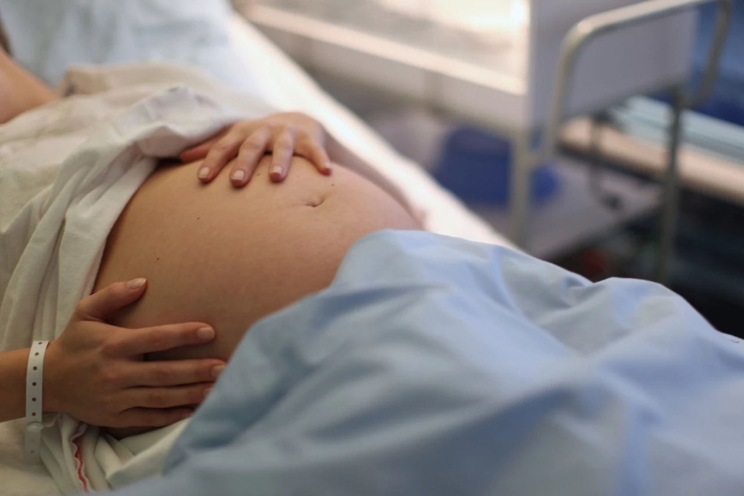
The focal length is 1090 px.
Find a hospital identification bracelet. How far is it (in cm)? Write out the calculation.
Pixel: (34, 401)
Endpoints: (32, 462), (36, 341)
Span in pixels = sqrt((36 - 32)^2 + (462 - 341)^2) = 121 px
True span ≈ 11.0 cm
Depth = focal length * true span / span in pixels = 1090 * 11.0 / 121 = 99.1 cm
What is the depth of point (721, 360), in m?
0.90
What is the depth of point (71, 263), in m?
1.07
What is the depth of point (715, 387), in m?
0.88
